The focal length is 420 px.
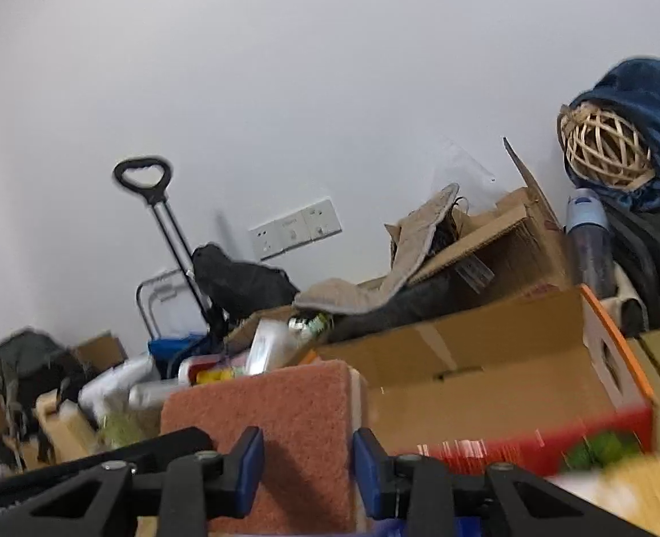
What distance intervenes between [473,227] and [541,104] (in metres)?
0.350

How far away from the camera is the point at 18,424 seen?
3.573 feet

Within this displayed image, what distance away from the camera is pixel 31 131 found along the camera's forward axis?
51.93 inches

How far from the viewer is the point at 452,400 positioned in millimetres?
408

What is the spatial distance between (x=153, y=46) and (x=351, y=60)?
0.615 meters

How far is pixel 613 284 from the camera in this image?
467mm

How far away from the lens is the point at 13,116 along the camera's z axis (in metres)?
1.335

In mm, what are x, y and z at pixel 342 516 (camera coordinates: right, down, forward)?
(5, 77, 118)

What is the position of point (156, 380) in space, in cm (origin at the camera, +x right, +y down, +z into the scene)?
(-28.2, 17.4, 63.1)

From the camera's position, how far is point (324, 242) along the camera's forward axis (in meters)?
1.105

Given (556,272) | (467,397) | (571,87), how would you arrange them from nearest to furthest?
1. (467,397)
2. (556,272)
3. (571,87)

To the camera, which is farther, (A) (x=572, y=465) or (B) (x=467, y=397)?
(B) (x=467, y=397)

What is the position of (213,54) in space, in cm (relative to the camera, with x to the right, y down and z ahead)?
(-30.9, -60.7, 104.6)

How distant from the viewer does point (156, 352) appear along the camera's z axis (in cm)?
121.2

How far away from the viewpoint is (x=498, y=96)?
34.03 inches

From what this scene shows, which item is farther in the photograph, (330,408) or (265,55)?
(265,55)

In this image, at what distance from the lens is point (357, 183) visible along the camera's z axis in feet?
3.390

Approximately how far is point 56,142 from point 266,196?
2.943 ft

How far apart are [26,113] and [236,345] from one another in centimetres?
141.9

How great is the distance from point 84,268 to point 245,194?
2.475 ft

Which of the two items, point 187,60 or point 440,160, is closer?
point 440,160

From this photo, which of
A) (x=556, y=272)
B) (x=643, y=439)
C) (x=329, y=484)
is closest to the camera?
(x=329, y=484)

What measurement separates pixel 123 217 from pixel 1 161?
0.828m
